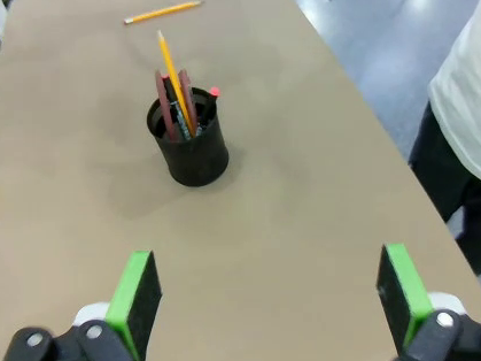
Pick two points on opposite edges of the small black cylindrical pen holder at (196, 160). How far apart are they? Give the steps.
Actual size ≈ 7.1 cm
Edges: (160, 149), (219, 129)
Size in pixels = √((219 - 160)² + (149 - 129)²) = 62 px
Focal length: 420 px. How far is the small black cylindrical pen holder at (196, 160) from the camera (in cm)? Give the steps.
Depth = focal length × actual size / size in pixels = 420 × 7.1 / 62 = 48.1 cm
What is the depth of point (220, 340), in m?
0.412
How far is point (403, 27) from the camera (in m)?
2.110
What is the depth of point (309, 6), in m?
2.264
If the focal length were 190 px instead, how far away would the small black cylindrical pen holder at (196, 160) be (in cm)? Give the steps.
Depth = focal length × actual size / size in pixels = 190 × 7.1 / 62 = 21.8 cm
